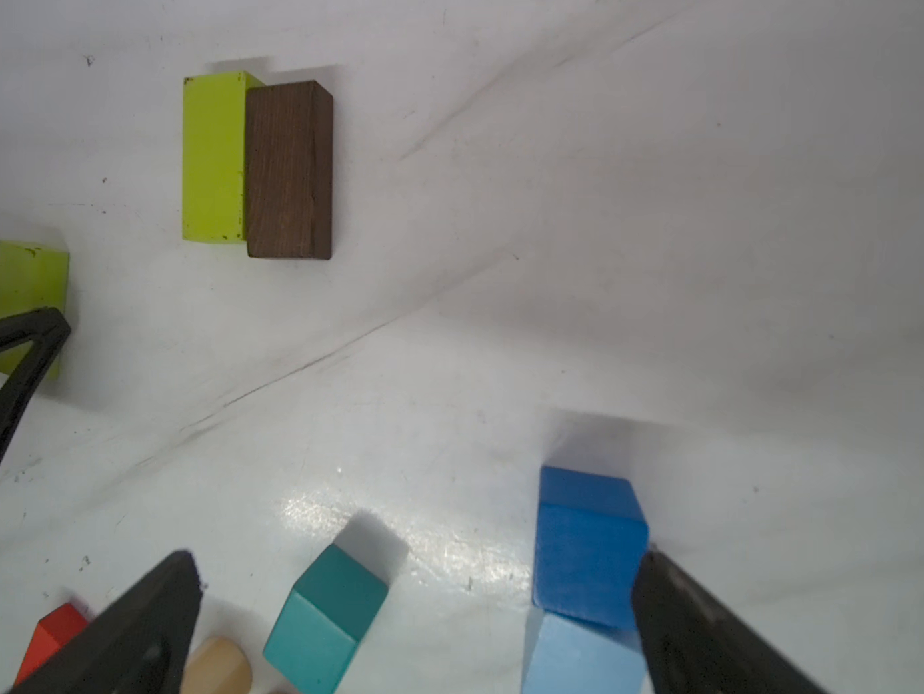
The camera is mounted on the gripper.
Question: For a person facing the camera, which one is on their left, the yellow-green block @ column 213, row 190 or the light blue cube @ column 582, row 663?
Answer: The light blue cube

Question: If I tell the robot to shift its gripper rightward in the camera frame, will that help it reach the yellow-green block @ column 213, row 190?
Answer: No

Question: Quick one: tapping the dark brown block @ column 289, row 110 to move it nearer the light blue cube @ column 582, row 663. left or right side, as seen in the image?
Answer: Left

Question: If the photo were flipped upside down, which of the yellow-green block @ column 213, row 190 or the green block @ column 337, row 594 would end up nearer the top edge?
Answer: The green block

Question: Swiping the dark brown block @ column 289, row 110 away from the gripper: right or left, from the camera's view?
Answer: Left

